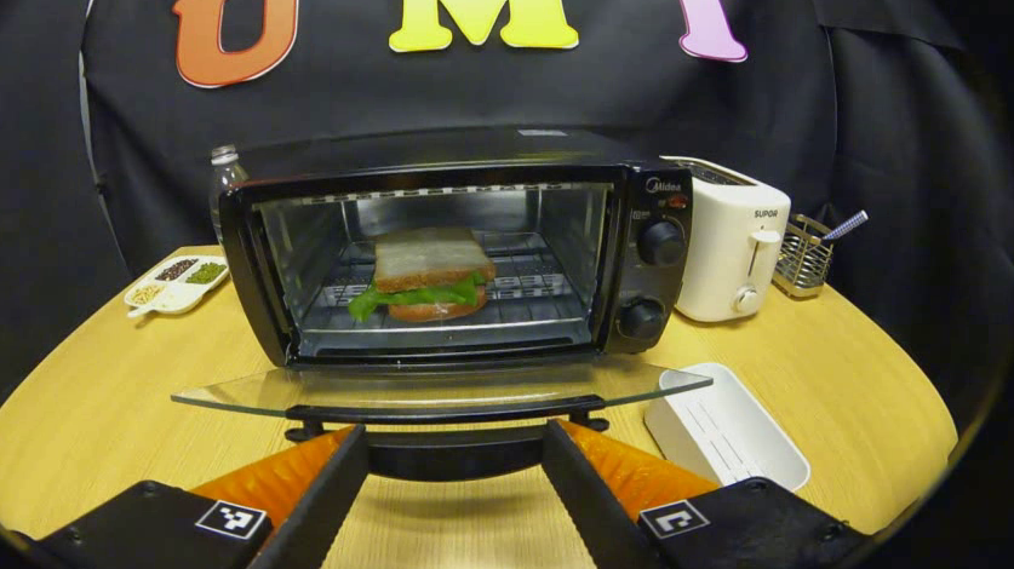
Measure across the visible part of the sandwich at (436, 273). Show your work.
Real span ≈ 9.5 cm
Opposite edges: (374, 275), (495, 273)
Span in the image = √((495 − 374)² + (275 − 273)²) = 121 px
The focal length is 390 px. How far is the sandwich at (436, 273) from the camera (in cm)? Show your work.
Distance from the camera = focal length × real span ÷ span in the image = 390 × 9.5 ÷ 121 = 30.6 cm
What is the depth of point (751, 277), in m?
0.30
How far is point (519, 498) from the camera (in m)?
0.20
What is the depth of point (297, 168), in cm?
23.9
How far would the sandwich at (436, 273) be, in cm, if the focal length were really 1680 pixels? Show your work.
Distance from the camera = focal length × real span ÷ span in the image = 1680 × 9.5 ÷ 121 = 131.9 cm
